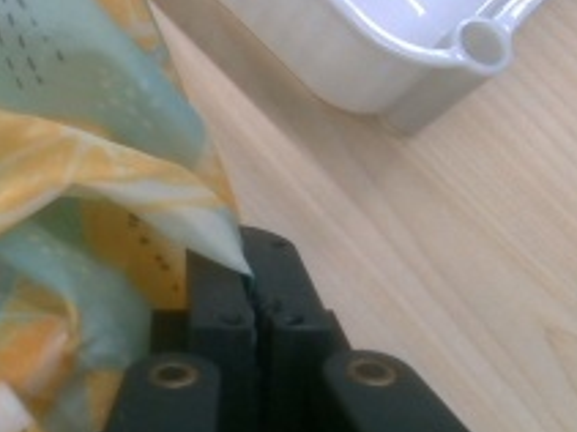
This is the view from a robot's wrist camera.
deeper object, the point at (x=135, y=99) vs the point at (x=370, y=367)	the point at (x=135, y=99)
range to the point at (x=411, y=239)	7.3in
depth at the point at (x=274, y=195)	6.8in
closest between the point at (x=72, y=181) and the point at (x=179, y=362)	the point at (x=179, y=362)
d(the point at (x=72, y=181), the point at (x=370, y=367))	2.2in
